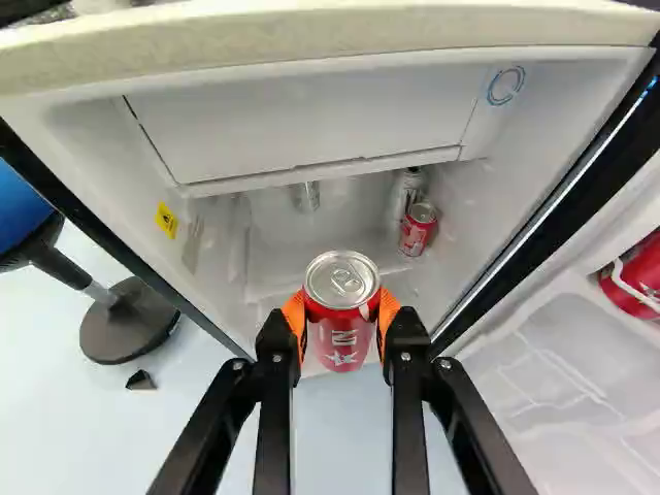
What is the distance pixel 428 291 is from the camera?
22.88 inches

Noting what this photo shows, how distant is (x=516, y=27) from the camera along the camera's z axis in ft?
0.461

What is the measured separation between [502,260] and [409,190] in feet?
0.642

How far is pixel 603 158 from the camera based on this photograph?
21.1 cm

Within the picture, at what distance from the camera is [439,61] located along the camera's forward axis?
14.9 centimetres

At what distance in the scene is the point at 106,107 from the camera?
0.183 meters

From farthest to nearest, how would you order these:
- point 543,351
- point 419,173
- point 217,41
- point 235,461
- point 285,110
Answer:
1. point 235,461
2. point 419,173
3. point 543,351
4. point 285,110
5. point 217,41

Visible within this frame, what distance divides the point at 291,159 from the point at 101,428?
932mm

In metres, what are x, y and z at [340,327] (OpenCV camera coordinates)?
(0.001, 0.045, 0.158)

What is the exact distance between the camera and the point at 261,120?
0.227 meters

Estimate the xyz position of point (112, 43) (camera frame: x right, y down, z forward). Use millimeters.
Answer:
(-106, -99, 109)

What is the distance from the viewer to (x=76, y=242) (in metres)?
1.063

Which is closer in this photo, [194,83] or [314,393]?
[194,83]

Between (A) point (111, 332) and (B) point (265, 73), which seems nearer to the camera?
(B) point (265, 73)

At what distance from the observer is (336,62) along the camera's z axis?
5.42 inches

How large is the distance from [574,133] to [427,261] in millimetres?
319

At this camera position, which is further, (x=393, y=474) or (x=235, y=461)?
(x=235, y=461)

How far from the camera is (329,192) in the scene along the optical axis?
62.7 centimetres

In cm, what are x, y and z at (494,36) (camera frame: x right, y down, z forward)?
(9.2, -13.1, 14.2)

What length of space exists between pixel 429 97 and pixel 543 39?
0.354 ft

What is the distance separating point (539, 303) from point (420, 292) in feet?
1.180

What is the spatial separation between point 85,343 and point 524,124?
1146mm

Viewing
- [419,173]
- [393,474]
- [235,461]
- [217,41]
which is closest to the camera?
[393,474]
